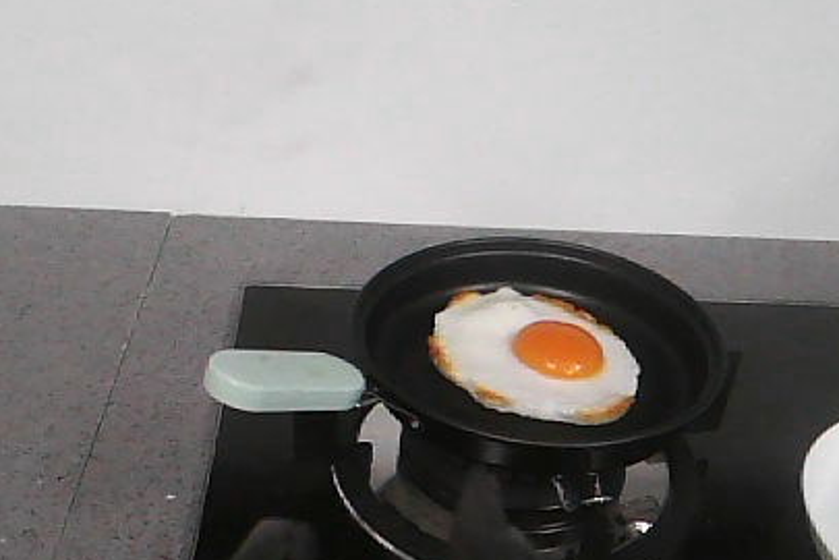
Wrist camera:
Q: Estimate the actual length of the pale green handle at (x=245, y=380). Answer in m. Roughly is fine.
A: About 0.06 m.
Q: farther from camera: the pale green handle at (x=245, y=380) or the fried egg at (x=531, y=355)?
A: The fried egg sits farther back.
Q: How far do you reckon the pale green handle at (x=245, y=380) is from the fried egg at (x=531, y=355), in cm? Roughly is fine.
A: About 15 cm apart.
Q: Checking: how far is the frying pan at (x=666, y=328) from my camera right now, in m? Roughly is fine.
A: It's 0.47 m away.
